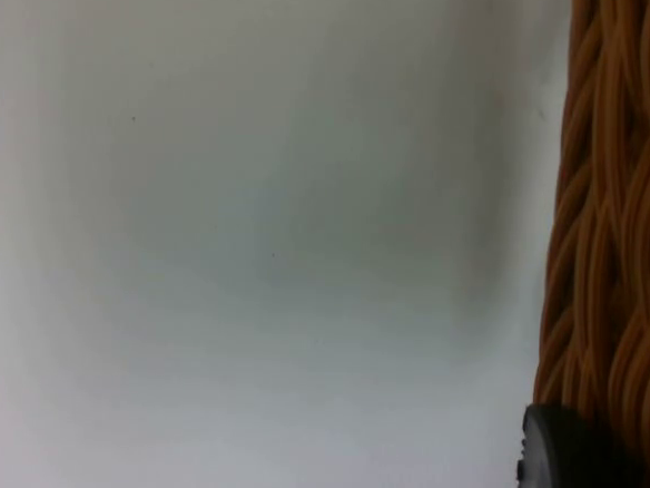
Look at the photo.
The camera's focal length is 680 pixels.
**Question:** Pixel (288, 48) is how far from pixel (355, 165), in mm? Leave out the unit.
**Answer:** 57

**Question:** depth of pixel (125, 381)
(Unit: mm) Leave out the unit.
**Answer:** 269

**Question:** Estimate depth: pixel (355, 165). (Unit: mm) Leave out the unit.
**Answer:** 302

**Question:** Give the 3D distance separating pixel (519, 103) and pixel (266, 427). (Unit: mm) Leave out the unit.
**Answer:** 196

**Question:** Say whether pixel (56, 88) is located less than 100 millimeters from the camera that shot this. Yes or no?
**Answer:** No

